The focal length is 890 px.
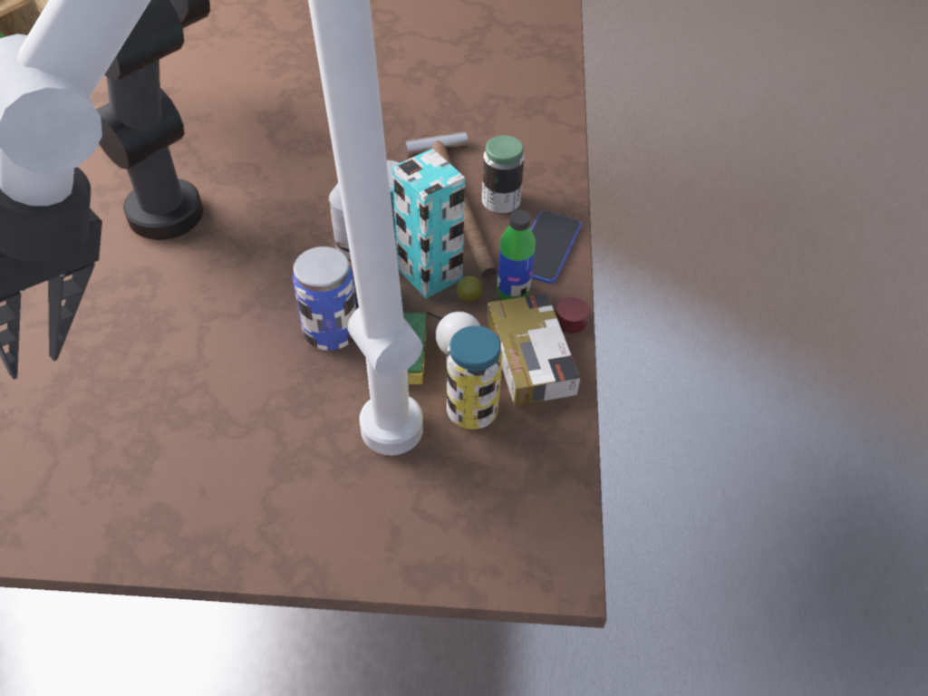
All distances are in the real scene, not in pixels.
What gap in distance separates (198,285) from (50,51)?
2.721ft

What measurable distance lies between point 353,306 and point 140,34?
0.44 metres

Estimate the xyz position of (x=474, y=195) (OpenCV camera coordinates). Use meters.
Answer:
(0.018, -0.261, 1.518)

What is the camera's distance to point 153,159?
1.34 m

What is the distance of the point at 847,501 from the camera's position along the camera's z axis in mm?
2161

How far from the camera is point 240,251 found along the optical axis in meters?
1.42

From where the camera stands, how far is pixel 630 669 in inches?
74.58

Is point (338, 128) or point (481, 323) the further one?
point (481, 323)

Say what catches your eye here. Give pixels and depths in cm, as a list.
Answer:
- bottle [516,257]: 128.9 cm
- box [429,221]: 124.8 cm

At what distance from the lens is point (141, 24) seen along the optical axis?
1.12m

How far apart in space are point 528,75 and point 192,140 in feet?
2.14

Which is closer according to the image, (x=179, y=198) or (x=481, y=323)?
(x=481, y=323)

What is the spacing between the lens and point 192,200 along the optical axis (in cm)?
144.5

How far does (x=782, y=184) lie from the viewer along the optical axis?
2.90 m

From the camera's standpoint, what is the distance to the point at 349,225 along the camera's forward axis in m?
0.89

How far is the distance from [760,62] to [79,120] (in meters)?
3.22

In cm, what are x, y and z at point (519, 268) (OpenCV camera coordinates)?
(8.2, -11.7, 130.6)

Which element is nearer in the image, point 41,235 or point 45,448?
point 41,235
